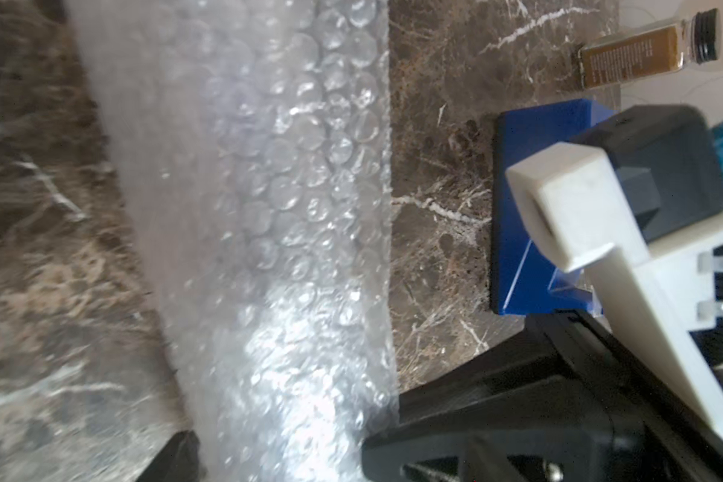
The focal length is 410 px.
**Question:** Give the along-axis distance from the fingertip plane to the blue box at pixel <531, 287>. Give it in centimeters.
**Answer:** About 18.9 centimeters.

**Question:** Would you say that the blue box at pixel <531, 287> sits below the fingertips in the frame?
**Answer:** No.

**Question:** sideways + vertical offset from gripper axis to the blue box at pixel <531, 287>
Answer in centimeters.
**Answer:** Right by 15.4 centimeters, then down by 8.8 centimeters.

